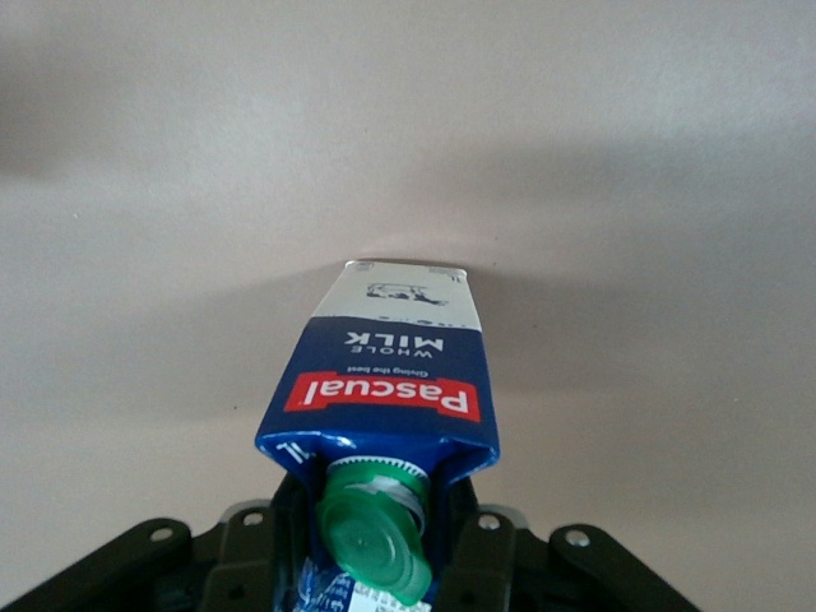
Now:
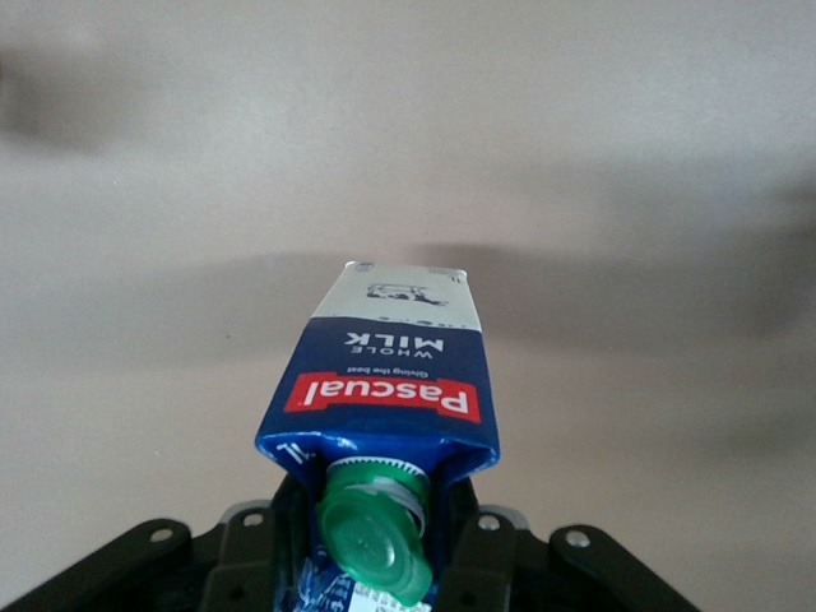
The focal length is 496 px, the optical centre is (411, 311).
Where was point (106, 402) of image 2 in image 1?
[82, 496]
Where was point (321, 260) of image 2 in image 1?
hidden
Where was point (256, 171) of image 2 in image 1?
[266, 191]
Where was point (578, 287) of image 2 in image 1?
[695, 324]
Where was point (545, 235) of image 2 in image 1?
[653, 258]
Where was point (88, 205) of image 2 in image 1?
[43, 247]
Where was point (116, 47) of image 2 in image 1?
[67, 31]
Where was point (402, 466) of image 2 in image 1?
moved
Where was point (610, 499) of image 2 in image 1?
[731, 586]
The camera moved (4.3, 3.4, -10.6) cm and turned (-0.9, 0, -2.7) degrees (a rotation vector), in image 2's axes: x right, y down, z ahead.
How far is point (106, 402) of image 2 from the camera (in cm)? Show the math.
Same point in image 1: (82, 496)
Lens distortion: small
Corrected for the turn = (82, 496) rotated by (0.9, 0, 2.7) degrees = (76, 472)
Disparity in y = 472 − 402 = 70 px
Pixels from centre = 472 − 311 = 161 px
Depth = (focal length × move down − pixels from centre × move ahead) / disparity = (496 × 3.4 − 161 × (-10.6)) / 70 = (1686.4 − (-1706.6)) / 70 = 3393 / 70 = 48.5 cm
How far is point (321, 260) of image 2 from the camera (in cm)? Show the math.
Same point in image 1: hidden, so can't triangulate
Depth ≈ 43.2 cm
